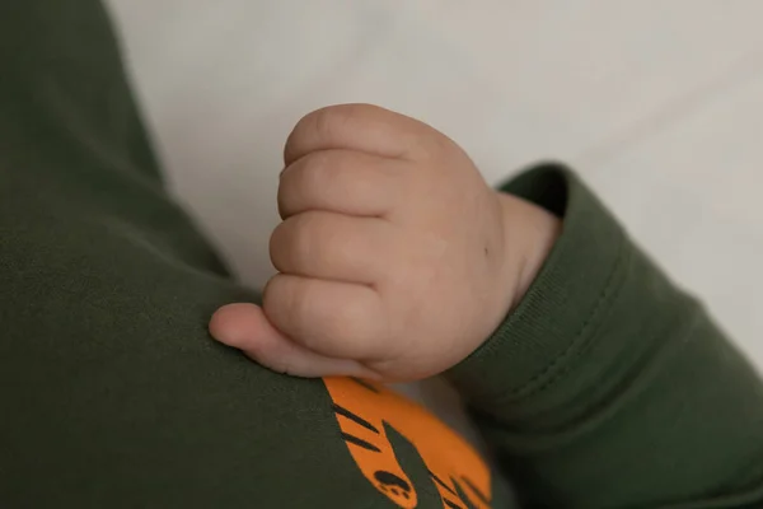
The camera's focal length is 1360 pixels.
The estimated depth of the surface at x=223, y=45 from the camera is 302 millimeters.
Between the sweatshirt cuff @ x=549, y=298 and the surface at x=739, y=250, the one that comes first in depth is the sweatshirt cuff @ x=549, y=298.
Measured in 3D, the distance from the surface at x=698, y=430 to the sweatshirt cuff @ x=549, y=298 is 39 millimeters.
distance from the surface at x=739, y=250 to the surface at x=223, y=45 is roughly 121 millimeters
